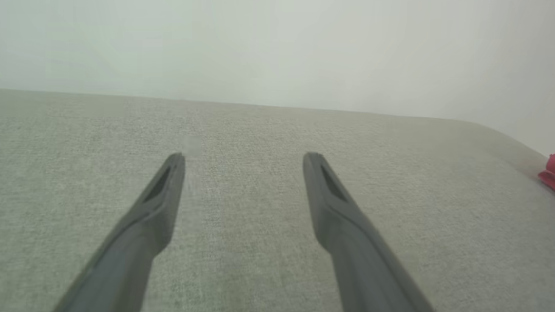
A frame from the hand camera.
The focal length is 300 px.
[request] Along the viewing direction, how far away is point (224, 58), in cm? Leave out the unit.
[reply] 49.9
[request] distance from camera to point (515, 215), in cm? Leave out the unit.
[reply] 30.0
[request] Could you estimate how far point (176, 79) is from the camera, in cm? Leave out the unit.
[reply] 48.6
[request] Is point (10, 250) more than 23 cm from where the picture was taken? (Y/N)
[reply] N.
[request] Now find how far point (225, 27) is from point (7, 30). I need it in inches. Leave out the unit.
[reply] 12.4
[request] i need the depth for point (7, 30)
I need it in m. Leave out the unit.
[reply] 0.355
